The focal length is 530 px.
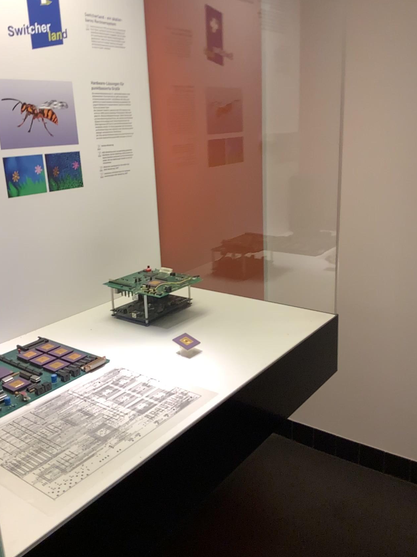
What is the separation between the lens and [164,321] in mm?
1301

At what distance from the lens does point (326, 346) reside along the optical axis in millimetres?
1280

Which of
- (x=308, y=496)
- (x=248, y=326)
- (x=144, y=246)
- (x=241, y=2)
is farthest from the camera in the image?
(x=308, y=496)

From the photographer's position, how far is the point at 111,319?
1341 mm

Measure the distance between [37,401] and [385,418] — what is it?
1.59 m

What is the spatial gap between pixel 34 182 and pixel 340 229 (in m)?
1.18

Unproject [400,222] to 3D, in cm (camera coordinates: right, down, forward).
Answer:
(66, -20, 182)

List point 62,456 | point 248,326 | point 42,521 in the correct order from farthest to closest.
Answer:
point 248,326 → point 62,456 → point 42,521

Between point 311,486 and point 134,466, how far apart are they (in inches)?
57.7

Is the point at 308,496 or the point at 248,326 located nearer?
the point at 248,326

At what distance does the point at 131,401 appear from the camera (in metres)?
0.93

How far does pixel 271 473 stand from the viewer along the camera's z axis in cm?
211

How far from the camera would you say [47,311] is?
1.27 m

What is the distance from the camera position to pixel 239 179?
1.96 m

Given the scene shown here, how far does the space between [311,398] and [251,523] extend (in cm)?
57

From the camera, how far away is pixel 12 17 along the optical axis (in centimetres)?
111

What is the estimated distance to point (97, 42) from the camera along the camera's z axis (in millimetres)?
1272

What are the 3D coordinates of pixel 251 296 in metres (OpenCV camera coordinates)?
(0.13, 0.05, 1.54)

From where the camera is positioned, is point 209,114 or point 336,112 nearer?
point 336,112

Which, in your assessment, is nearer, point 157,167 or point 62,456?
point 62,456

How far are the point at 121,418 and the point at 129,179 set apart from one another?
79cm

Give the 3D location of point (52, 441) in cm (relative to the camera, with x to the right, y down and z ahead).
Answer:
(-24, 25, 83)

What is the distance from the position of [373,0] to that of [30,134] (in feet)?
3.97
